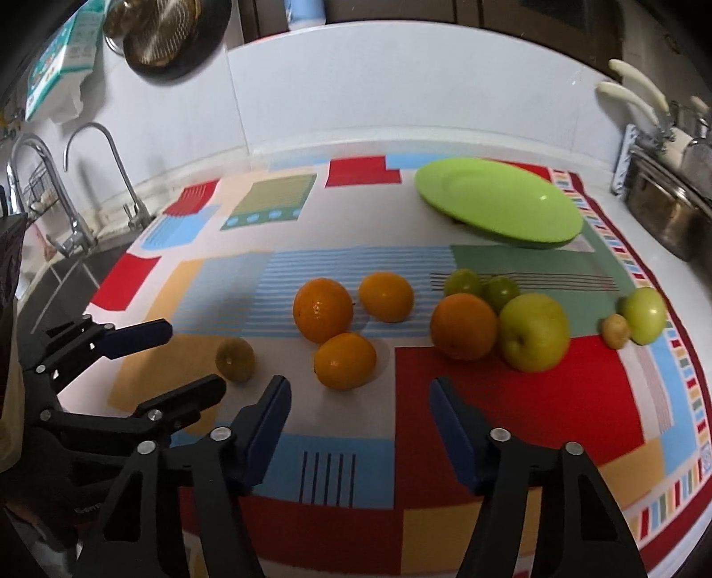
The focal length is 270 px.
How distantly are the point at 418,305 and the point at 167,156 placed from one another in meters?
0.55

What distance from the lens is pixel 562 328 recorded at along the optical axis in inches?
4.86

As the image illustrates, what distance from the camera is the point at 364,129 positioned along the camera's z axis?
1.220 ft

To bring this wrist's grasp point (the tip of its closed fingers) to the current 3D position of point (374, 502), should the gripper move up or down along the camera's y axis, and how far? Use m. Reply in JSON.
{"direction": "down", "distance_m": 0.063}

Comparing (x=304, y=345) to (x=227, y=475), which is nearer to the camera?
(x=227, y=475)

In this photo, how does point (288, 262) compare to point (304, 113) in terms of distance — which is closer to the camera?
point (288, 262)

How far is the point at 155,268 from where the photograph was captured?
270 mm

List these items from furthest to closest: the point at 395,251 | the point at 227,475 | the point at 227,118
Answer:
the point at 227,118 > the point at 395,251 > the point at 227,475

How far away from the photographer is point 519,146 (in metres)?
0.35

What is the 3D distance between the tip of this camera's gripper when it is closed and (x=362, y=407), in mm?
30

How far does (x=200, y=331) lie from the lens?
0.20 meters

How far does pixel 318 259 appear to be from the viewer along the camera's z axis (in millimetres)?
242

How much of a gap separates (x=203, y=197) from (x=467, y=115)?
0.46 meters

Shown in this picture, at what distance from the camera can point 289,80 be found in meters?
0.31

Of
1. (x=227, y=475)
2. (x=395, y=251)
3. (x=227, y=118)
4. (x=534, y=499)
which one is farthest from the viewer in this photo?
(x=227, y=118)

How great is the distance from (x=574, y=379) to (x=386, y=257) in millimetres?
183

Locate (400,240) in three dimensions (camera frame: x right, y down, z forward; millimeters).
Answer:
(38, -61, 252)

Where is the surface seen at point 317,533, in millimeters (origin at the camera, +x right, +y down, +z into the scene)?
(-21, 116, 102)

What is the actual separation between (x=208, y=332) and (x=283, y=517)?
15.0 cm

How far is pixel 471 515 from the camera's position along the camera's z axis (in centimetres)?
10.1

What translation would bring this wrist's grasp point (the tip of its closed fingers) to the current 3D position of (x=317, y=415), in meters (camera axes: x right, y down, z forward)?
(-0.026, 0.027, 0.019)

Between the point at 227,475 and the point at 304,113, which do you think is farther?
the point at 304,113

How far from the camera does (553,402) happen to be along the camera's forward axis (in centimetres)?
13.4

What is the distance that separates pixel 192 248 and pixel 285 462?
276mm

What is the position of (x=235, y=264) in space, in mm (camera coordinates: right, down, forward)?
(-125, -41, 252)

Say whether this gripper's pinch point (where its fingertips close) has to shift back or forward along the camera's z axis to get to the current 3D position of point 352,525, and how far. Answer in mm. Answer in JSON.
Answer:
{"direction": "back", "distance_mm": 24}

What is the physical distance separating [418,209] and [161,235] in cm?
36.7
